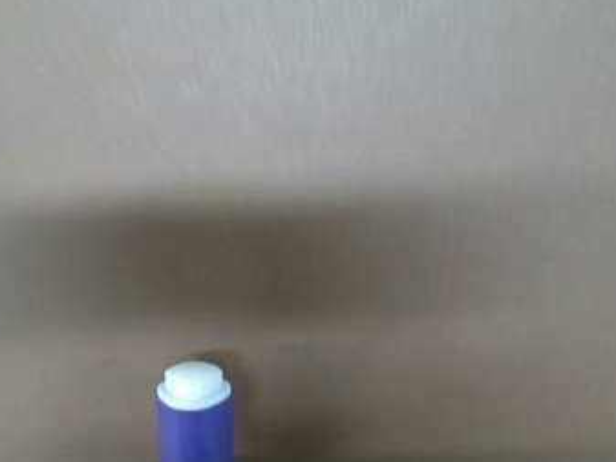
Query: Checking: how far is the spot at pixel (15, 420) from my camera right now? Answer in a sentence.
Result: It's about 0.16 meters away.
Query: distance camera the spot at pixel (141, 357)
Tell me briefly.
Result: Close to 0.16 meters.
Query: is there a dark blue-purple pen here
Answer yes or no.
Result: yes
